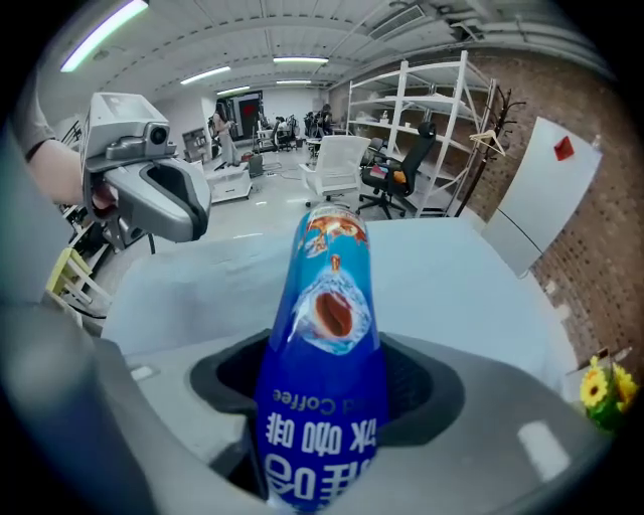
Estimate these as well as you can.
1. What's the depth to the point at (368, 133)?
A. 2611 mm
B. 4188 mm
A.
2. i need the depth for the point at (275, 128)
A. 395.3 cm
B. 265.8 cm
B.
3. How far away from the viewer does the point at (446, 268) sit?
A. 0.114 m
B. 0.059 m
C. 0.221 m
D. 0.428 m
C.
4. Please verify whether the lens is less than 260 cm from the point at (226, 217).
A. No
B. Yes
B.
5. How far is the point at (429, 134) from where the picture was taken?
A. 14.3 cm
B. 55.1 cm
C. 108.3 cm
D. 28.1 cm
C.
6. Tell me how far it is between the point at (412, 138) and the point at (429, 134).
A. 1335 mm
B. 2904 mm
A.
